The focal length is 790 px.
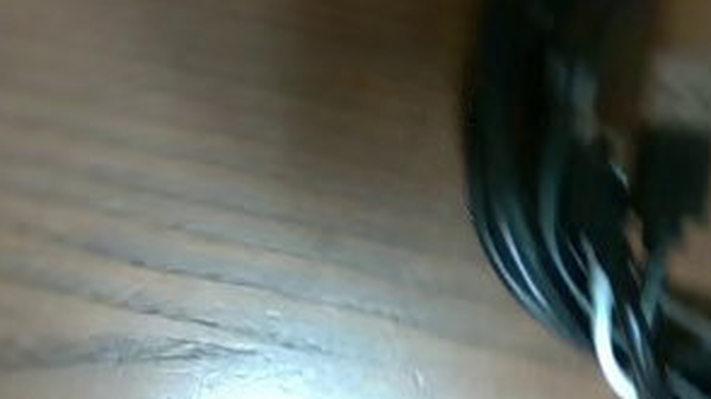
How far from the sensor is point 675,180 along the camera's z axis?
17.0 centimetres

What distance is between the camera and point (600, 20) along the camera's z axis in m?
0.167

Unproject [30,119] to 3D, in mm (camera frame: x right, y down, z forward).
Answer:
(-67, -17, 168)

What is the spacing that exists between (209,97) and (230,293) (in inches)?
1.67

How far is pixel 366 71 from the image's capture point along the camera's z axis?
16.8 cm

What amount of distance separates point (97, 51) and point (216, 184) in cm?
3.7

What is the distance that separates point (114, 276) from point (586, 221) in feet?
0.332

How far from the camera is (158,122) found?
6.64 inches

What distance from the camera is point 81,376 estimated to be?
6.90 inches

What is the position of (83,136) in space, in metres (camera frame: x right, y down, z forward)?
(-0.057, -0.013, 0.169)

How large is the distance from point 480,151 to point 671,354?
0.206ft

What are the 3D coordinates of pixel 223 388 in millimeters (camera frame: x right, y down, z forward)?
(-29, 42, 177)

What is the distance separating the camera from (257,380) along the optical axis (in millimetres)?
176

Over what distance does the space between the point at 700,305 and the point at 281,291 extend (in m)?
0.096

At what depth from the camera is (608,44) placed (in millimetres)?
169

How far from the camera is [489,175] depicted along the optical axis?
168 millimetres

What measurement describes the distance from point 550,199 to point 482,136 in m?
0.020

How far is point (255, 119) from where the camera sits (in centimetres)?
16.9
